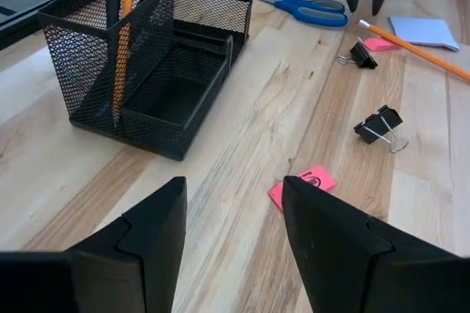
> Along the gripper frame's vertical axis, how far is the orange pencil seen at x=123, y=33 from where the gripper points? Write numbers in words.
Forty-seven millimetres up
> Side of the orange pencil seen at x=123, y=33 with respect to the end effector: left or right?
Left
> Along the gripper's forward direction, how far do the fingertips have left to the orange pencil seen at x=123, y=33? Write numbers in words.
One hundred twenty-one millimetres
